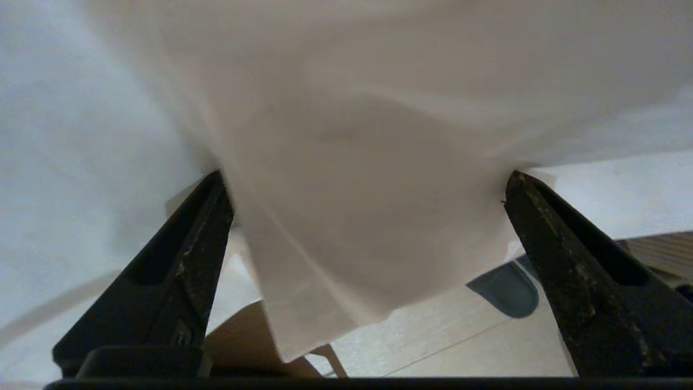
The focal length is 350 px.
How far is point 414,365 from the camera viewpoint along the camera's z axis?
2.463 ft

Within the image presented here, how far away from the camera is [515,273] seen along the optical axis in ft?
2.238

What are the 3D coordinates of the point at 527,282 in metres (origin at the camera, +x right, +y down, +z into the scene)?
(0.358, 0.172, 0.698)

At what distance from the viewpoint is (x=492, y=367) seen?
2.449 feet

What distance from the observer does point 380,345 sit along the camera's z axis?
736 mm

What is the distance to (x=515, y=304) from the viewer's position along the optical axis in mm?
701

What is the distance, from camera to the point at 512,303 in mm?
698

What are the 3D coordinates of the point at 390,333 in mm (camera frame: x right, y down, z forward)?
(87, 289, 736)

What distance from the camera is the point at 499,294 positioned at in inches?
26.98

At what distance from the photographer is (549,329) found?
737mm
